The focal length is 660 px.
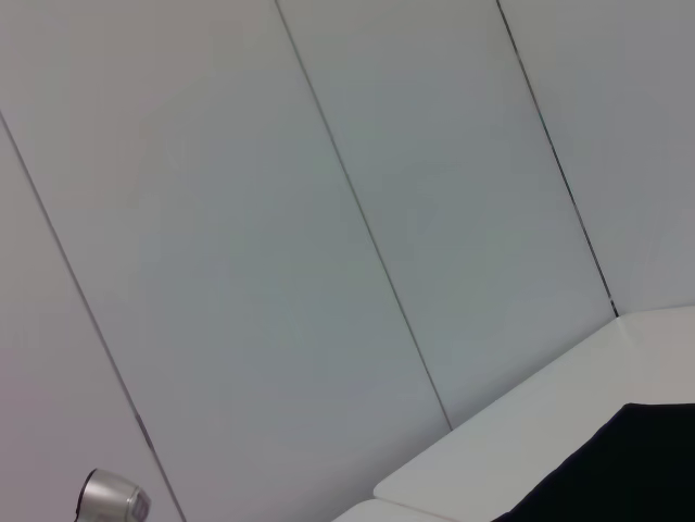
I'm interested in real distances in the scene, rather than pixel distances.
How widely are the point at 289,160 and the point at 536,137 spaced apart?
1.543 ft

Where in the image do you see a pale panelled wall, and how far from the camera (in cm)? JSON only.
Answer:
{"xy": [326, 219], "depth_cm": 95.1}

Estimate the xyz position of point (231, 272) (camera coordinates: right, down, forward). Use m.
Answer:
(-0.163, 0.012, 0.880)

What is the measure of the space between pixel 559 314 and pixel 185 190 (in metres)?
0.665

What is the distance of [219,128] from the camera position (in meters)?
0.888

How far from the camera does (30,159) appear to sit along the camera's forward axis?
78.0 cm

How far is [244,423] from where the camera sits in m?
0.868

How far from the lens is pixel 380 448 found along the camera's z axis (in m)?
0.955

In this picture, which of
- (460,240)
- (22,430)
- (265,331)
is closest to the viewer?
(22,430)

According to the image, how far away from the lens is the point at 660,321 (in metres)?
1.064

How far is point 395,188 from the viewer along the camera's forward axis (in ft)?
3.316

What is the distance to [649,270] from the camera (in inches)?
43.79

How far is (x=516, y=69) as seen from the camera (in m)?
1.139

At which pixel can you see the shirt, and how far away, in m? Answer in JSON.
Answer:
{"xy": [618, 468], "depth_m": 0.657}

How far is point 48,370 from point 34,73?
1.150 ft

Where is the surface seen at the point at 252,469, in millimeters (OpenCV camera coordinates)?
(-133, 270, 866)

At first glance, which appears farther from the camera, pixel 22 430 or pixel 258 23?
pixel 258 23

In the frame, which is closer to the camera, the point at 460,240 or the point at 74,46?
the point at 74,46

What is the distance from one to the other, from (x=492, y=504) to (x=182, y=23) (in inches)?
27.76
